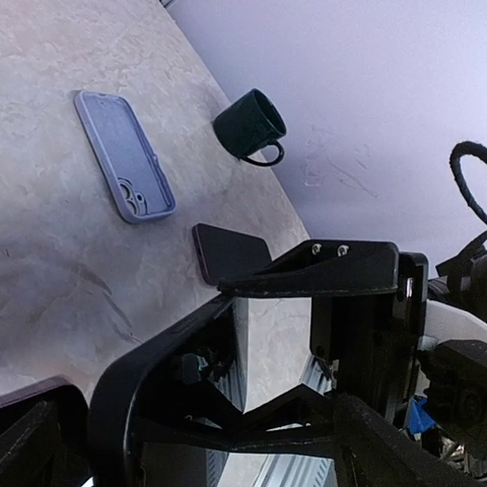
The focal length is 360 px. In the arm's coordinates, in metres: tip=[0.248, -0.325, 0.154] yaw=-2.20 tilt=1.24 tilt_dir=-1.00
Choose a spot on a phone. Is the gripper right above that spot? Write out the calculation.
Phone: at (228, 254)
Going straight down, the gripper lands at: (20, 431)
Offset right in the image ~ 0.201 m
Offset up in the image ~ 0.219 m
Image right, in the arm's axes = (cos(yaw), sin(yaw)) = (cos(-2.20), sin(-2.20)) = (-0.589, -0.808)
Image up, in the arm's axes = (-sin(yaw), cos(yaw)) = (0.808, -0.589)
Move = offset right * image right + offset up * image up = 0.201 * (-0.589, -0.808) + 0.219 * (0.808, -0.589) = (0.059, -0.291) m
Target = tip + move = (0.248, -0.325) + (0.059, -0.291) = (0.307, -0.616) m
Length of the move = sqrt(0.059**2 + (-0.291)**2) = 0.297 m
Lined up (within 0.02 m)? 0.297 >= 0.02, so no
